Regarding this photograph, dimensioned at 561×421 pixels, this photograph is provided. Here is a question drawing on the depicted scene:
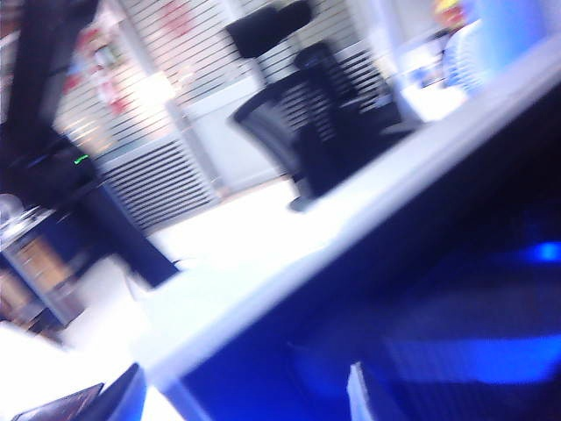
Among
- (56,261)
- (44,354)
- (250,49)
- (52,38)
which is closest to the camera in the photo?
(52,38)

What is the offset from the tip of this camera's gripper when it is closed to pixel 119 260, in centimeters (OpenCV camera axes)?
(-21.3, 3.2, 43.9)

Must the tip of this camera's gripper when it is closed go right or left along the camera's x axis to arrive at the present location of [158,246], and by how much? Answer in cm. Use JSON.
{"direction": "left", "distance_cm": 16.9}

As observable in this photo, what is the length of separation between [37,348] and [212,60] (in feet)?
8.94

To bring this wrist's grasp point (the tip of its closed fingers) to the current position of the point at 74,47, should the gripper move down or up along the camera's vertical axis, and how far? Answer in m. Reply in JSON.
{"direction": "up", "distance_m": 0.206}

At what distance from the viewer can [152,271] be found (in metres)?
0.54

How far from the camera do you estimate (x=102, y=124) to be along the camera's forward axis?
3393mm

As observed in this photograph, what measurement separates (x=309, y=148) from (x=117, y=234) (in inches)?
41.13

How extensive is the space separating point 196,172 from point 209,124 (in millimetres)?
439

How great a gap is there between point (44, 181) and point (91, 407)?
1.614 feet

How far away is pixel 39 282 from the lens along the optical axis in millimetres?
2856

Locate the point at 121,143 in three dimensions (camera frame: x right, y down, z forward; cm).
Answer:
(-141.7, -56.8, 345.5)

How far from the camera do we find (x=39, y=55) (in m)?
0.41

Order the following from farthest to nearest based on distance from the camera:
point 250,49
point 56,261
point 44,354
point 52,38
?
point 56,261, point 250,49, point 44,354, point 52,38

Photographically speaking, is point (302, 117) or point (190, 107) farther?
point (190, 107)

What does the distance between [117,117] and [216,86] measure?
0.92 metres

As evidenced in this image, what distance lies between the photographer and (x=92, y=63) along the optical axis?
3176mm

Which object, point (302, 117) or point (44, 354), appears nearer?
point (44, 354)

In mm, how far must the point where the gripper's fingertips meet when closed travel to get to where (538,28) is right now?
448

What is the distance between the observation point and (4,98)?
455mm

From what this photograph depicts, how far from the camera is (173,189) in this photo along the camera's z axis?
11.701ft

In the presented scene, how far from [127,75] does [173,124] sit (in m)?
0.50

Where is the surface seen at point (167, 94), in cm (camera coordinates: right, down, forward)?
(-94.7, -92.4, 321.7)

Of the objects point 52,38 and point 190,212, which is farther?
point 190,212

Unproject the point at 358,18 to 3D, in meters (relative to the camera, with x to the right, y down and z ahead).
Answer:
(0.502, -1.302, 2.742)

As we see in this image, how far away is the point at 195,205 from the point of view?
11.880 feet

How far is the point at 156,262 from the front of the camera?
1.794 ft
